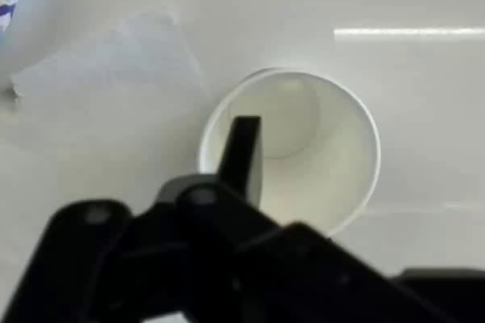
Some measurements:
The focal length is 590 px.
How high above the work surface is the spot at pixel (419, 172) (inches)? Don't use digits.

zero inches

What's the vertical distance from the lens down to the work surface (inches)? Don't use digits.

fifteen inches

